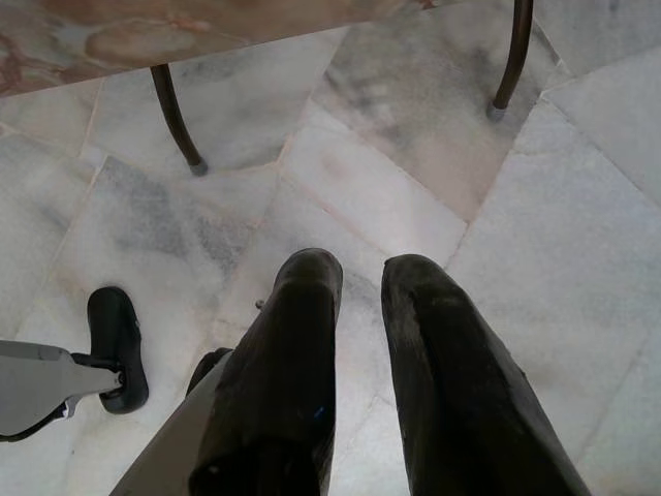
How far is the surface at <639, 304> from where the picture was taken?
624 millimetres

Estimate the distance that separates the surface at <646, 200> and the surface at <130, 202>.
789 millimetres

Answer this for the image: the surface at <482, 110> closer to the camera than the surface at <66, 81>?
No

